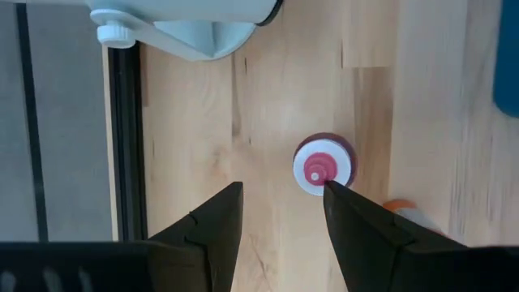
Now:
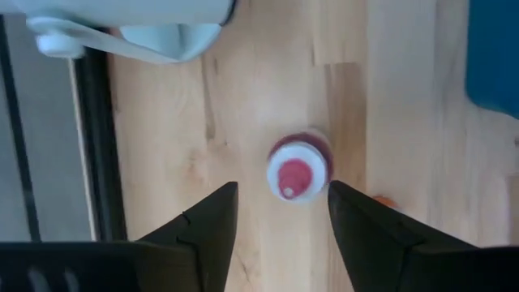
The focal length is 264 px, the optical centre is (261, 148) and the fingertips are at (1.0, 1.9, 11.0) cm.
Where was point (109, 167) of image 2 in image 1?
[134, 160]
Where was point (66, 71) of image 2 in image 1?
[100, 65]
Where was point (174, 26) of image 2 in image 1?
[209, 23]
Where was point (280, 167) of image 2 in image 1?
[307, 160]
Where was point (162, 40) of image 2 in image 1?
[197, 37]
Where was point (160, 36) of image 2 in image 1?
[195, 33]
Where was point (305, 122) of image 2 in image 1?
[330, 124]
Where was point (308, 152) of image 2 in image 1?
[335, 148]
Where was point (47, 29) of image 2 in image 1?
[107, 20]
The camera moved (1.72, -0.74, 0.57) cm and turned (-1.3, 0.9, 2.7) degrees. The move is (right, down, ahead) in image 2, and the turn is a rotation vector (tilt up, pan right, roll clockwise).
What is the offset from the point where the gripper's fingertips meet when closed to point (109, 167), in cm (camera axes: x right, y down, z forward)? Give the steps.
Match in image 1: (134, 160)
Lens distortion: small
Corrected for the turn = (134, 160) rotated by (1.3, -0.9, -2.7) degrees = (130, 160)
Parallax in x = 130 - 109 = 21 px
Pixels from centre = 130 - 261 = -131 px
Depth = (focal length * move right - pixels from centre * move ahead) / parallax = (264 * 1.72 - (-131) * 0.57) / 21 = (454.08 - (-74.67)) / 21 = 528.75 / 21 = 25.2 cm
Right of the camera ≈ -14.7 cm
Down from the camera ≈ 1.8 cm
Offset = (right, down, depth) - fingertips = (-14.7, 1.8, 25.2) - (1.0, 1.9, 11.0) = (-15.7, -0.1, 14.2) cm
If I closed now, would that point be between the fingertips? no
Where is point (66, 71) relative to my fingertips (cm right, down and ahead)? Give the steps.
Match in image 1: (100, 65)
Lens distortion: small
Corrected for the turn = (100, 65) rotated by (1.3, -0.9, -2.7) degrees = (89, 65)
Parallax in x = 89 - 66 = 23 px
Pixels from centre = 89 - 261 = -172 px
Depth = (focal length * move right - pixels from centre * move ahead) / parallax = (264 * 1.72 - (-172) * 0.57) / 23 = (454.08 - (-98.04)) / 23 = 552.12 / 23 = 24.0 cm
Right of the camera ≈ -18.1 cm
Down from the camera ≈ -7.1 cm
Offset = (right, down, depth) - fingertips = (-18.1, -7.1, 24.0) - (1.0, 1.9, 11.0) = (-19.1, -9.0, 13.0) cm
If I closed now, would that point be between the fingertips? no
